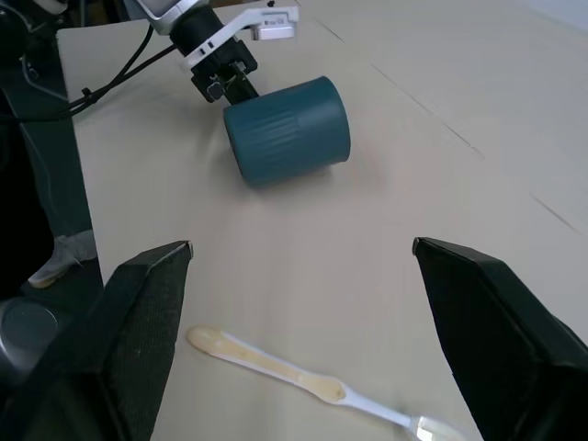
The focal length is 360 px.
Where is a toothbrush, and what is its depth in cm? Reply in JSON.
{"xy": [211, 340], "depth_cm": 25.0}
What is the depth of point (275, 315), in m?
0.27
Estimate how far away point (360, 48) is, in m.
0.54
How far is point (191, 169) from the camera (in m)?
0.36
